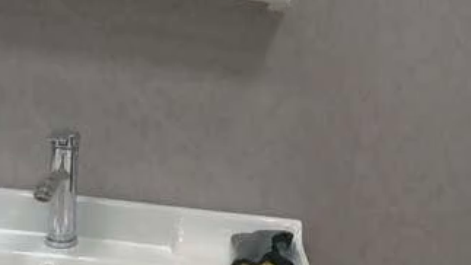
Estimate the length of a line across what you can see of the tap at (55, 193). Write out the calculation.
True size ≈ 19.3 cm
Opposite edges: (54, 248), (57, 131)
Size in the image = √((57 - 54)² + (248 - 131)²) = 117 px
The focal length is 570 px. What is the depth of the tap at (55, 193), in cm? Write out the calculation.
Distance = focal length × true size / size in the image = 570 × 19.3 / 117 = 94.0 cm
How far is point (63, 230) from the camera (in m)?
0.916
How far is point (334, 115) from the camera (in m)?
1.016
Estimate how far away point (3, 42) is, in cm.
92.8
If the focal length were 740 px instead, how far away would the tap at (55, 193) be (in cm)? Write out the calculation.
Distance = focal length × true size / size in the image = 740 × 19.3 / 117 = 122.1 cm
